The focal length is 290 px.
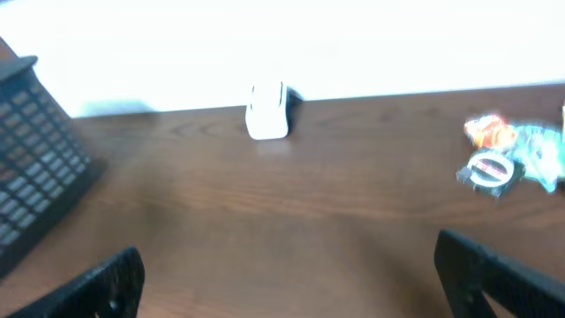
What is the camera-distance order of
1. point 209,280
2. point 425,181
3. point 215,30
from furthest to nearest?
point 215,30
point 425,181
point 209,280

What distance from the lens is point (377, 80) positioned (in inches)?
25.85

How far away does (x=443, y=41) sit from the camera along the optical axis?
1.868 ft

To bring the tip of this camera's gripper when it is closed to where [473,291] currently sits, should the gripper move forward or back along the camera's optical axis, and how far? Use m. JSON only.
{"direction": "back", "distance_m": 0.017}

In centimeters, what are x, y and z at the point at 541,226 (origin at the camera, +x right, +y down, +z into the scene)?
(34.9, 9.2, 37.8)

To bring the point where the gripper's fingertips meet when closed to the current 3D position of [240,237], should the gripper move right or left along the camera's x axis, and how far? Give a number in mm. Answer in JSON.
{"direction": "left", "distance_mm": 65}

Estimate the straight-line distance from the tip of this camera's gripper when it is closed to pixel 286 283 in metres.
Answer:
0.335

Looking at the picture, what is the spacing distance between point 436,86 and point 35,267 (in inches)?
34.86

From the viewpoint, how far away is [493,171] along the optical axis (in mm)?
419

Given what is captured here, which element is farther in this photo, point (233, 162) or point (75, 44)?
point (75, 44)

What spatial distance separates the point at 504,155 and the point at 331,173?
26.9 centimetres

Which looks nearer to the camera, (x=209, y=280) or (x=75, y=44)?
(x=209, y=280)

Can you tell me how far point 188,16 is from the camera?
65.4 centimetres

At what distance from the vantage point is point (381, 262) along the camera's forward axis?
1.277 ft

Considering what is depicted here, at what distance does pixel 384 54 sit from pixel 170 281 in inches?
23.47

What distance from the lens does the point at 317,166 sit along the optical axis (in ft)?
1.812

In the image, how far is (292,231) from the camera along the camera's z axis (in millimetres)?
457

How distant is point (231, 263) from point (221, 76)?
48.9 cm

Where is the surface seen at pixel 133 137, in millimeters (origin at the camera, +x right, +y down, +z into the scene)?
(-406, -56, 793)

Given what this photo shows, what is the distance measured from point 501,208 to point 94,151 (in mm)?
922

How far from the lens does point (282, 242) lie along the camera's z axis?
44.8 cm

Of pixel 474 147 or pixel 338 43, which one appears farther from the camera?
pixel 338 43

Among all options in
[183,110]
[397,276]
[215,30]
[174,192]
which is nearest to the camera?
[397,276]

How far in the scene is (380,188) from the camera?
0.481 meters

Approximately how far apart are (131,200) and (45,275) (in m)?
0.187

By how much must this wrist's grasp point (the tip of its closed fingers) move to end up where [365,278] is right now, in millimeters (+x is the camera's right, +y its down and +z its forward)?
(115, 126, 285)

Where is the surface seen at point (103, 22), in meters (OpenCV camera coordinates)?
(-0.445, -0.341, 0.715)
